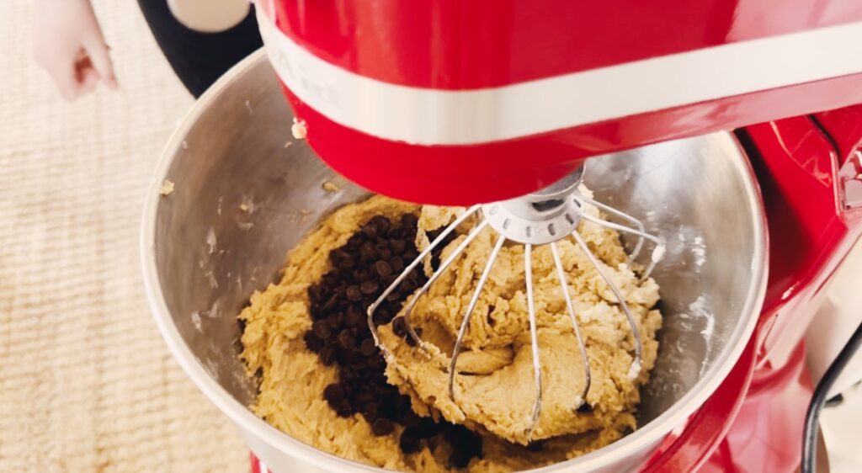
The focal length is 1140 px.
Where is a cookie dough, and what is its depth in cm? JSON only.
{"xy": [481, 362], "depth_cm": 49.7}
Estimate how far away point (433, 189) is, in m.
0.322
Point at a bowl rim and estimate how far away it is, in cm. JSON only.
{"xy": [351, 466], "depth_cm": 36.7}
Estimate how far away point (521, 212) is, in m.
0.373
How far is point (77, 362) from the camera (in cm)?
65.8
